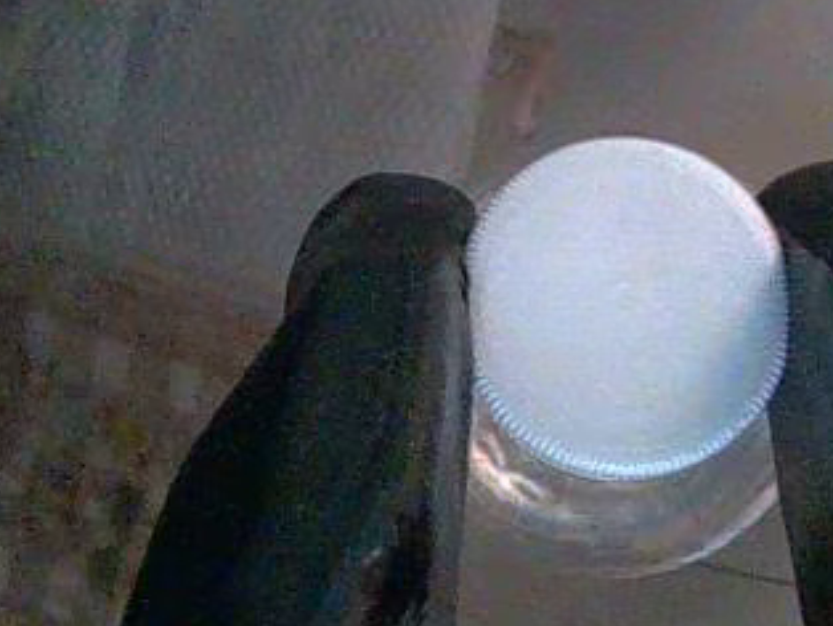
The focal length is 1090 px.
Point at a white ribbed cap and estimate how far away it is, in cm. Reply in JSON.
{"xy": [627, 263], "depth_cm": 8.8}
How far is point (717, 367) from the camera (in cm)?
8.8
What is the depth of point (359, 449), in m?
0.063
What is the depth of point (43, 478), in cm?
71.0
